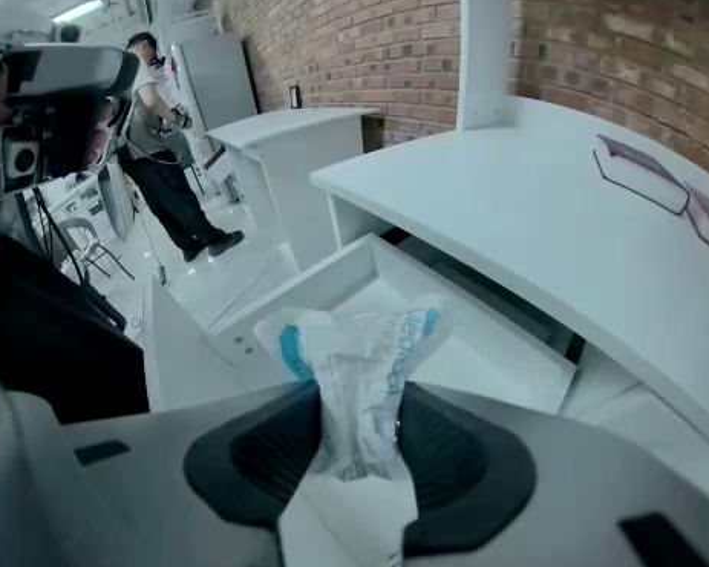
Tell me: pixel <303, 215> or the drawer at pixel <323, 273>, which is nearer the camera?
[A] pixel <303, 215>
[B] the drawer at pixel <323, 273>
Answer: B
What depth does the camera see pixel <160, 150> at?
[A] 127.4 centimeters
[B] 183.1 centimeters
[C] 263.1 centimeters
[D] 88.7 centimeters
Answer: D
Does pixel <388, 229> fall at a range of less than 10 centimeters from the camera?
[A] Yes
[B] No
Answer: B
How far off is pixel <184, 218> from whoever took this picture?
[A] 998.5 centimeters
[B] 238.6 centimeters
[C] 488.1 centimeters
[D] 116.6 centimeters
Answer: D
If I drew a straight line from the drawer at pixel <323, 273> to pixel <379, 89>, how long would it be?
[A] 94.4 centimeters
[B] 200.3 centimeters
Answer: A
Tell me which of pixel <189, 81> and pixel <379, 89> is more distant from the lens.
[A] pixel <379, 89>
[B] pixel <189, 81>
Answer: B
